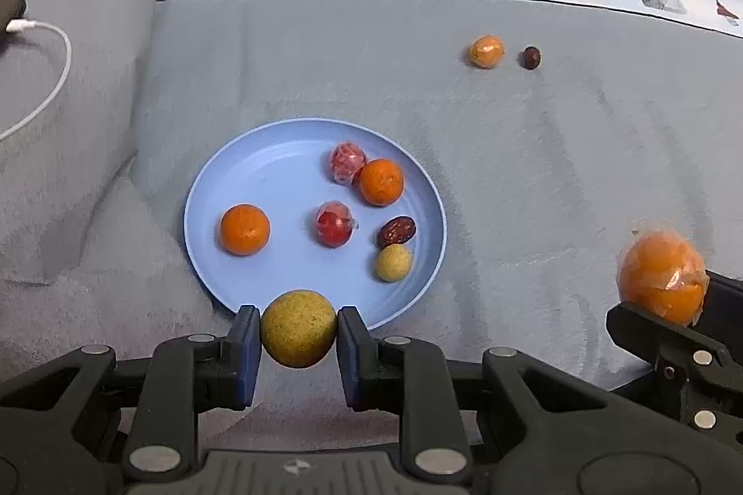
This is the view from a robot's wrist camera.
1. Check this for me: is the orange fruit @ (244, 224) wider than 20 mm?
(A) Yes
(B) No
(A)
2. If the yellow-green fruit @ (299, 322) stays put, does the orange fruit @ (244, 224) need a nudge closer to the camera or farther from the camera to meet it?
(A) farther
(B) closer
(B)
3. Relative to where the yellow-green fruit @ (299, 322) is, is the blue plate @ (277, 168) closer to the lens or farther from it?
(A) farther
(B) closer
(A)
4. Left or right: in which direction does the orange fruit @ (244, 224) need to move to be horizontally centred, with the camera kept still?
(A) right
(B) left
(A)
